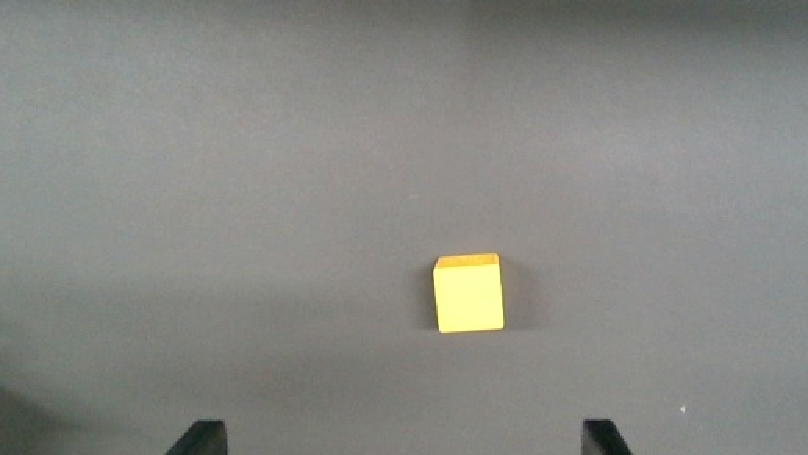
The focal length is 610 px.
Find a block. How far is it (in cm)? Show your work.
Position in the image: (468, 280)
Edge pixels: (436, 296), (500, 290)
Size in the image = √((500 - 436)² + (296 - 290)²) = 64 px
Physical size ≈ 4.9 cm
Distance = focal length · physical size / size in the image = 610 · 4.9 / 64 = 46.7 cm
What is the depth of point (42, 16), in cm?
50.2
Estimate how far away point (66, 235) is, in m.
0.52
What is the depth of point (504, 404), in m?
0.52
